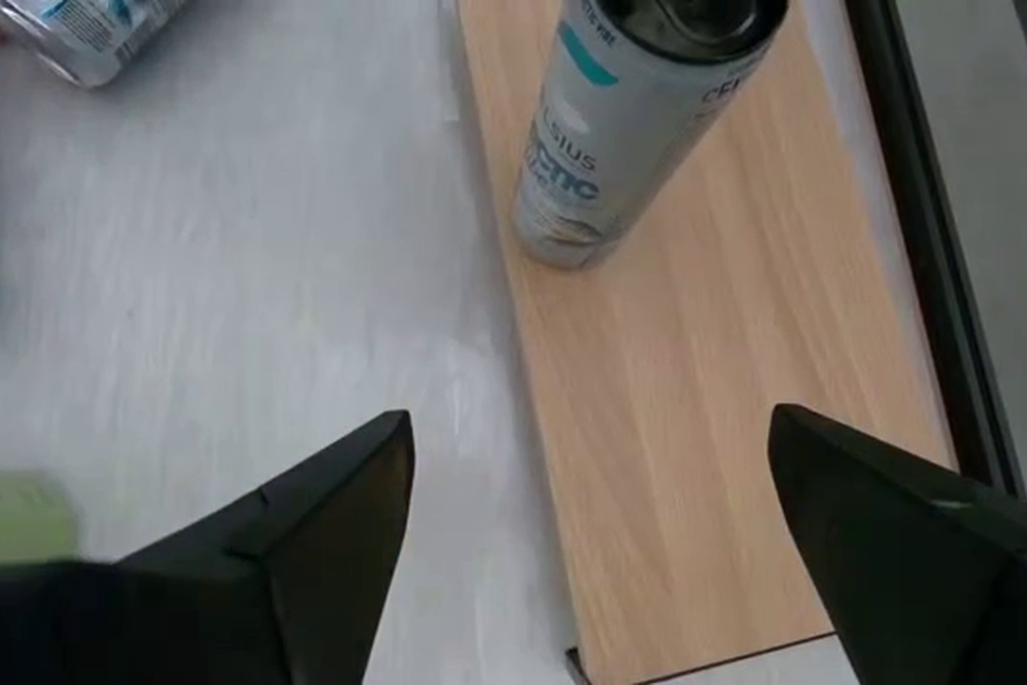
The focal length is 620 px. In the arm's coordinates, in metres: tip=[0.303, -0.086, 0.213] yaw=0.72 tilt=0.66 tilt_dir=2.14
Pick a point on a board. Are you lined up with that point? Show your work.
Board: at (731, 320)
Spot straight below the gripper: (507, 501)
Error right in the picture ~ 0.107 m
Error up in the picture ~ 0.086 m
Picture right, in the arm's axes = (cos(yaw), sin(yaw)) = (cos(0.72), sin(0.72)) = (0.752, 0.659)
Picture up, in the arm's axes = (-sin(yaw), cos(yaw)) = (-0.659, 0.752)
Move = error right * picture right + error up * picture up = 0.107 * (0.752, 0.659) + 0.086 * (-0.659, 0.752) = (0.024, 0.135) m
Target = tip + move = (0.303, -0.086) + (0.024, 0.135) = (0.327, 0.049) m
Distance to move = sqrt(0.024**2 + 0.135**2) = 0.137 m
Lined up (within 0.02 m)? 0.137 >= 0.02, so no
